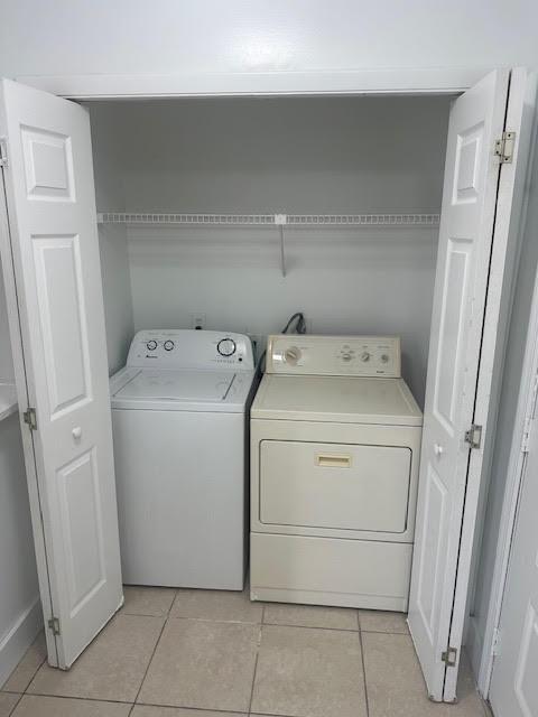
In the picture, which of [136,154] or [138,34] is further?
[136,154]

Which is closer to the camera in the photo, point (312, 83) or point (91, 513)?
point (312, 83)

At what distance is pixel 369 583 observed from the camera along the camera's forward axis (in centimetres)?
205

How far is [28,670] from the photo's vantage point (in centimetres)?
180

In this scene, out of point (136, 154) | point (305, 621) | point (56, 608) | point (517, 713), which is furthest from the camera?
point (136, 154)

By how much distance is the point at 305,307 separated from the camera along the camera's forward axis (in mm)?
2600

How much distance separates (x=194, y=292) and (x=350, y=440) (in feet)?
3.97

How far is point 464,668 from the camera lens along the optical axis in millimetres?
1844

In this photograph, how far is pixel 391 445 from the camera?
188cm

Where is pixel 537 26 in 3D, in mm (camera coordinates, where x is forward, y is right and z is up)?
(1383, 739, 915)

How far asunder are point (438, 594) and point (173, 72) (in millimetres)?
1823

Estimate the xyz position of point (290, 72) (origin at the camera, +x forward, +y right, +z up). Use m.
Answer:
(1.47, 0.06, 0.84)

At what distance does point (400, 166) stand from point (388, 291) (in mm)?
596

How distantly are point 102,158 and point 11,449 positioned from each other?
1.37 m

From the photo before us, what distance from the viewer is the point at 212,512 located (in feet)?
6.81

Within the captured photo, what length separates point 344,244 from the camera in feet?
8.21

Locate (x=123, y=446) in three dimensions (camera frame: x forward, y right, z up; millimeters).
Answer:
(2037, -588, -357)

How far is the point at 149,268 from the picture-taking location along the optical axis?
2.62 m

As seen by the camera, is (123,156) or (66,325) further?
(123,156)

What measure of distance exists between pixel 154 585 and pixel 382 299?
1.72 m

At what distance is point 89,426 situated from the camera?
1.75 metres

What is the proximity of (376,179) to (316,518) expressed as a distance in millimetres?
1588

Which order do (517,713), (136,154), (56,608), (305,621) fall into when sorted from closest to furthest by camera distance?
(517,713), (56,608), (305,621), (136,154)
